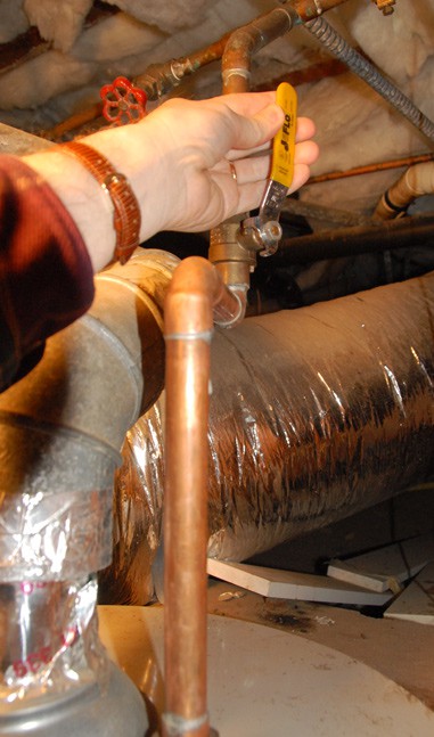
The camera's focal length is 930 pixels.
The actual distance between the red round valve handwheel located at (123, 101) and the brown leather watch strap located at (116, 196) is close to 0.183 m.
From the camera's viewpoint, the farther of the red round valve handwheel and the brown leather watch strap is the red round valve handwheel.
